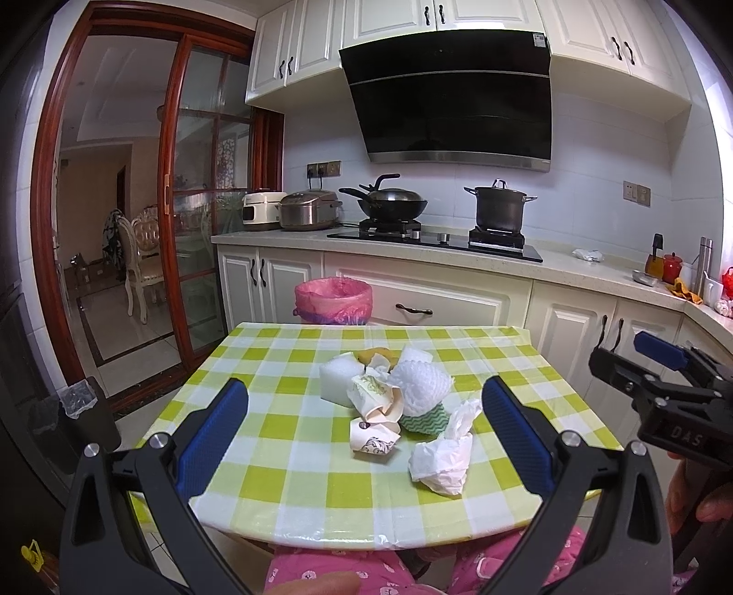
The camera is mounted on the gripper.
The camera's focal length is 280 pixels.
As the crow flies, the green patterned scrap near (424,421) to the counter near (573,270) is 25 inches.
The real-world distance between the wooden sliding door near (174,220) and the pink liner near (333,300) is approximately 45 inches.
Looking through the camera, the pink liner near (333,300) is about 31 inches away.
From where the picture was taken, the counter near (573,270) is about 26 inches away.
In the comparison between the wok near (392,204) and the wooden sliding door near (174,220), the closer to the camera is the wok.
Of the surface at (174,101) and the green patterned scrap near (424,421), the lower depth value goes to the green patterned scrap near (424,421).
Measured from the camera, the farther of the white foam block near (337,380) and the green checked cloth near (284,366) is the green checked cloth.
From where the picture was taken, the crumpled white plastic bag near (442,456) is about 11 inches away.
